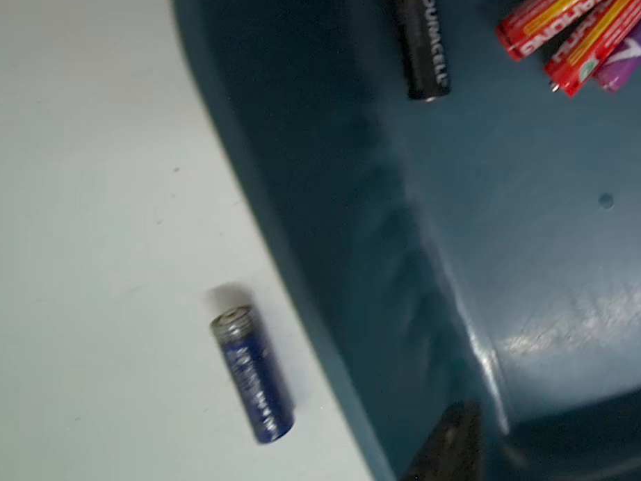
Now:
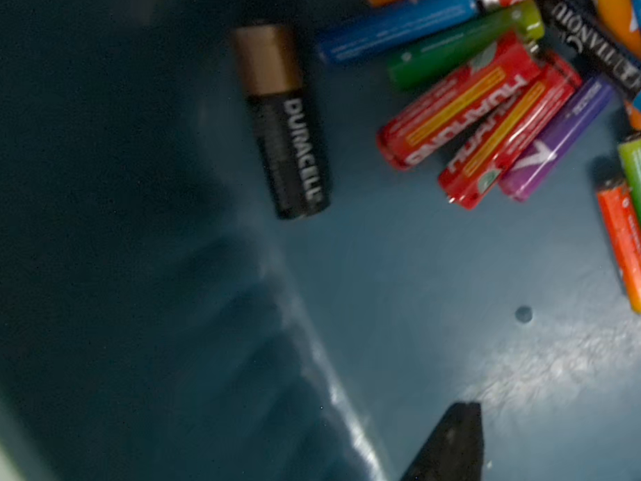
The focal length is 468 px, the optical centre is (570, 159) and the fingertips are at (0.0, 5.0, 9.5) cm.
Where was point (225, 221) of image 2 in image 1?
[367, 99]
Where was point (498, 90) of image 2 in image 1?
out of view
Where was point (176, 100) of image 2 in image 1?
out of view
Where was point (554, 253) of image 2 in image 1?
[635, 142]
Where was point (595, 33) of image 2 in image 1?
out of view
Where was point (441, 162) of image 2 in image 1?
[547, 55]
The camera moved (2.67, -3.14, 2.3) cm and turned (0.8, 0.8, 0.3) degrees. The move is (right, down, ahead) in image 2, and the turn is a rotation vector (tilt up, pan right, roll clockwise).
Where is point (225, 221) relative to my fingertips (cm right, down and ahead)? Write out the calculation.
Same point in image 1: (367, 99)
Lens distortion: small
Without the rotation = (367, 99) rotated by (-0.8, -0.8, -0.3) degrees = (359, 106)
Disparity in x = 359 - 225 = 134 px
Pixels from centre = 359 - 570 = -211 px
Depth = (focal length * move right - pixels from centre * move ahead) / disparity = (468 * 2.67 - (-211) * 2.3) / 134 = (1249.56 - (-485.3)) / 134 = 1734.86 / 134 = 12.9 cm
Right of the camera = (x - centre x) * depth / focal length = (225 - 570) * 12.9 / 468 = -9.5 cm
Down from the camera = (y - centre y) * depth / focal length = (221 - 159) * 12.9 / 468 = 1.7 cm
Offset = (right, down, depth) - fingertips = (-9.5, 1.7, 12.9) - (0.0, 5.0, 9.5) = (-9.5, -3.3, 3.4) cm
Between the fingers? no
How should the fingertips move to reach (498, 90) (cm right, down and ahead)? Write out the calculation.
Same point in image 1: out of view, so can't triangulate
Depth by eye: about 12.1 cm
Right of the camera = (x - centre x) * depth / focal length = (498 - 570) * 12.1 / 468 = -1.9 cm
Down from the camera = (y - centre y) * depth / focal length = (90 - 159) * 12.1 / 468 = -1.8 cm
Offset = (right, down, depth) - fingertips = (-1.9, -1.8, 12.1) - (0.0, 5.0, 9.5) = (-1.9, -6.8, 2.6) cm
Between the fingers? no
